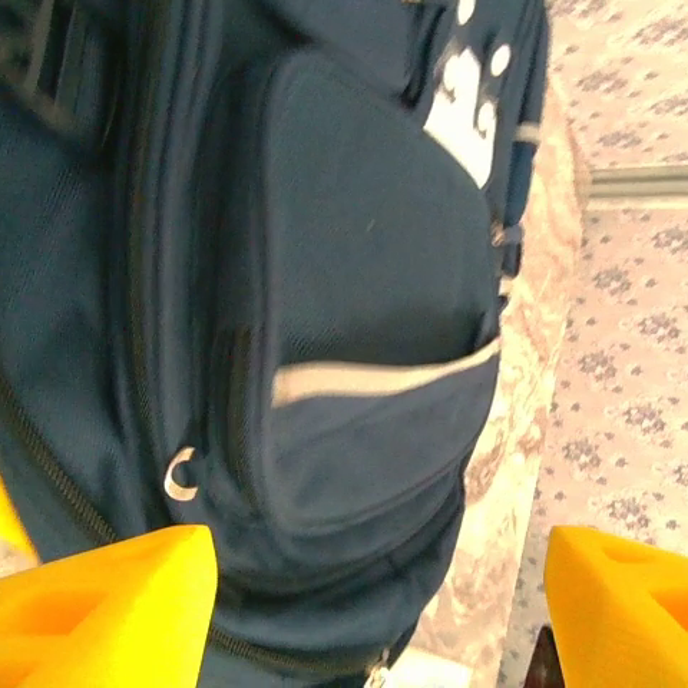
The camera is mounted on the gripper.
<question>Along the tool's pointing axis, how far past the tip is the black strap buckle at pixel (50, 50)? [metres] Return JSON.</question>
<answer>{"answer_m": 0.083}</answer>
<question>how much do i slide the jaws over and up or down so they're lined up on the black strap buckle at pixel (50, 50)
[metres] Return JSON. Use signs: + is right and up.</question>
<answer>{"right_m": -0.080, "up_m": 0.078}</answer>
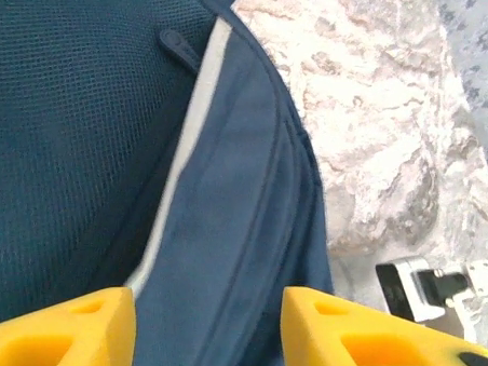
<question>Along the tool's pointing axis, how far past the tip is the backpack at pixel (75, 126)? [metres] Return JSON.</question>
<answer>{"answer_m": 0.095}</answer>
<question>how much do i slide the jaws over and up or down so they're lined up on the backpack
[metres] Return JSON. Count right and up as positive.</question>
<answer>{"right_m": -0.055, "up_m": 0.005}</answer>
